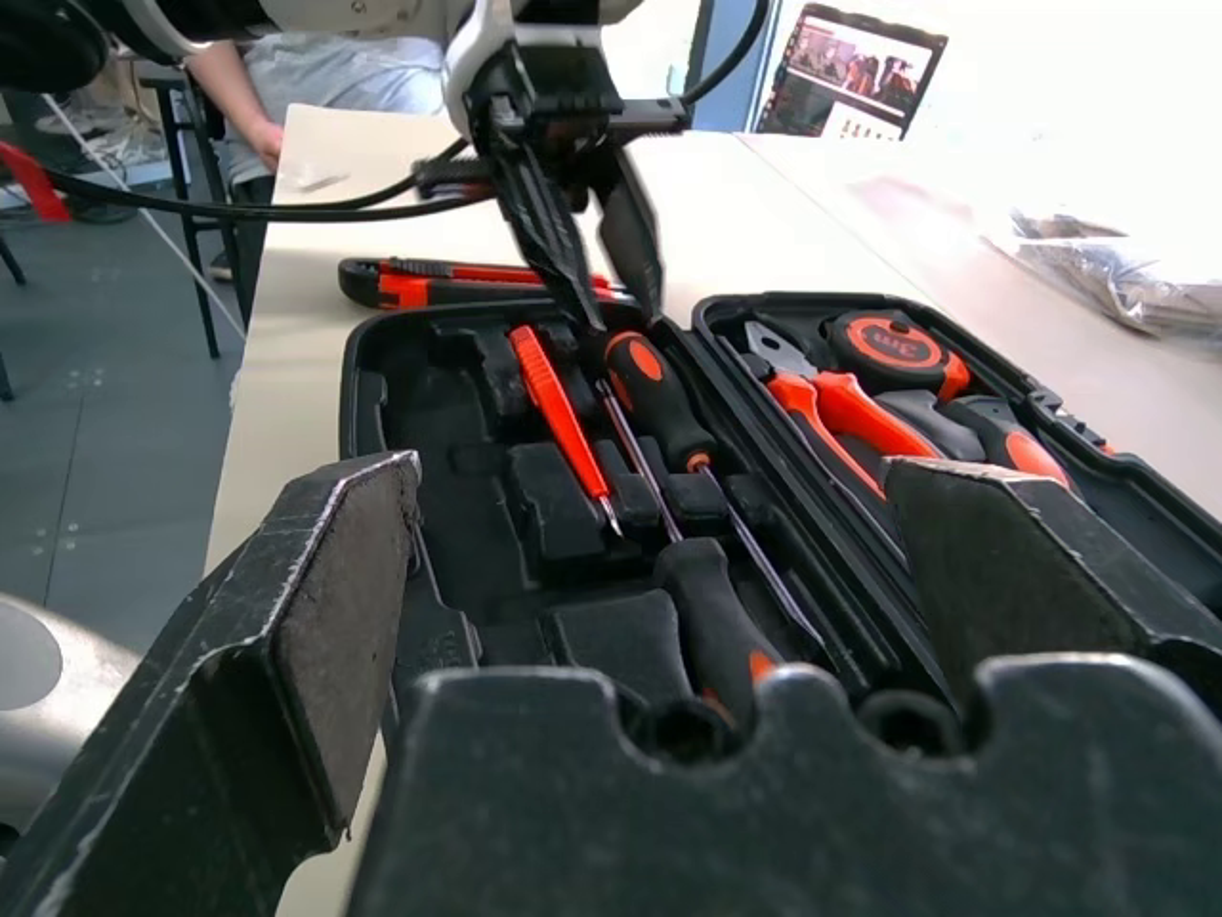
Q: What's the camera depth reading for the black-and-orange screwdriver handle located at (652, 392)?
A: 29.2 cm.
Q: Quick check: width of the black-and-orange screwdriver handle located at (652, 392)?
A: 2.3 cm.
